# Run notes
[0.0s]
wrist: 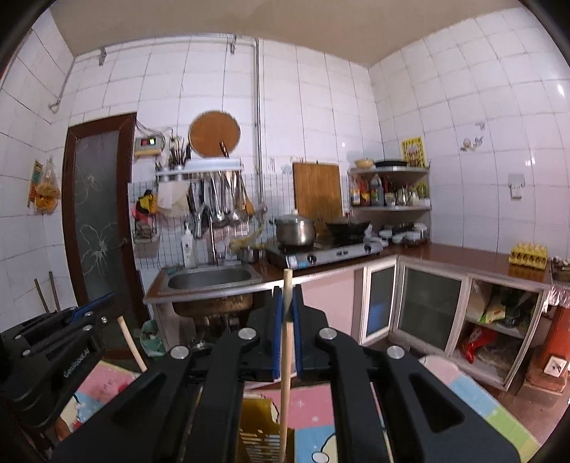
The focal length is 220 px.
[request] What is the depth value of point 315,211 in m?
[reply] 1.72 m
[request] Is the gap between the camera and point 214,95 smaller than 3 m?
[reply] yes
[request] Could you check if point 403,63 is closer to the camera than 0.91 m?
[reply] no
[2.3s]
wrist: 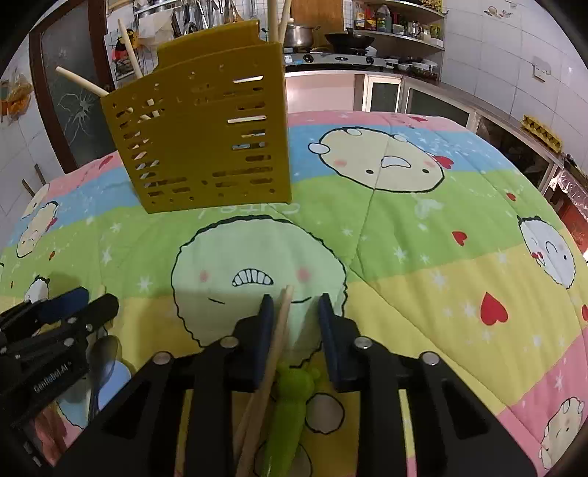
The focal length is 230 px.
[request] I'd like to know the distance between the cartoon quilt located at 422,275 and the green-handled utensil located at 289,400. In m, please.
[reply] 0.11 m
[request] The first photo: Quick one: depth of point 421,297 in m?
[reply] 1.21 m
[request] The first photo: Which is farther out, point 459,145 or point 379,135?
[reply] point 379,135
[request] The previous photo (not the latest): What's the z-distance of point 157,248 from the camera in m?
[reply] 1.31 m
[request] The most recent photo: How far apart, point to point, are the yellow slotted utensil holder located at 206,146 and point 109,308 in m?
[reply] 0.14 m
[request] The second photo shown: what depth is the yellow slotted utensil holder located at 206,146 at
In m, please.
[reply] 0.15 m
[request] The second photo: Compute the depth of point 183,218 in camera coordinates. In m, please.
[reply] 0.18 m
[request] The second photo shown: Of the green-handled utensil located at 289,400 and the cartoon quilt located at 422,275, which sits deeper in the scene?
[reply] the cartoon quilt
